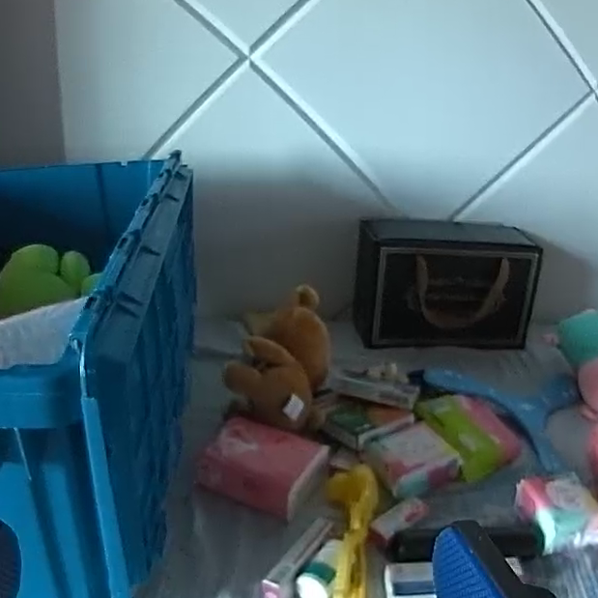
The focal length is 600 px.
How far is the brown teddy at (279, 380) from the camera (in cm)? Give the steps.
Real span ≈ 7.9 cm
Opposite edges: (247, 408), (299, 364)
Apparent span = √((299 - 247)² + (408 - 364)²) = 68 px
Depth = focal length · real span / apparent span = 600 · 7.9 / 68 = 69.7 cm
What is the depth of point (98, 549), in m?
0.409
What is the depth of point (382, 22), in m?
0.791
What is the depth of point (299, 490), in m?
0.593
